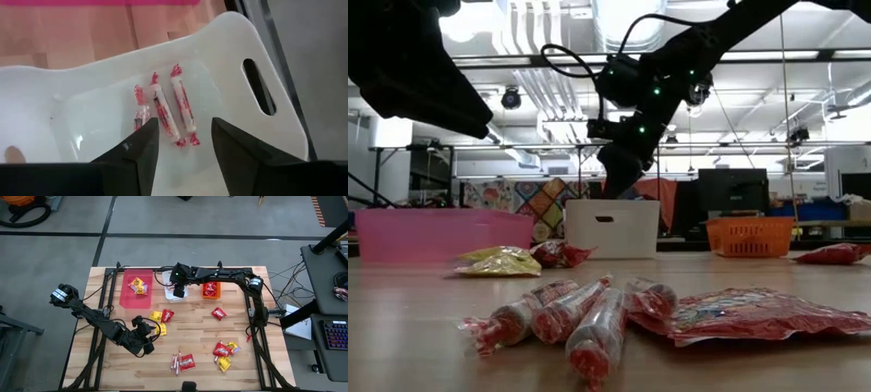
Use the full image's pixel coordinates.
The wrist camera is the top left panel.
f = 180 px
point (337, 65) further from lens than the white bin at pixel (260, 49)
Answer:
Yes.
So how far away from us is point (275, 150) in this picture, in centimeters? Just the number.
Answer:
6.7
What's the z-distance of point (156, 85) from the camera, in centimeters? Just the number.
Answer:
18.9
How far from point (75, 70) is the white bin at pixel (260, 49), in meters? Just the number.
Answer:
0.151
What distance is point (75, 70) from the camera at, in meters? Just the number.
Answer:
0.129
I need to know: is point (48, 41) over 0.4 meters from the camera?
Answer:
No.
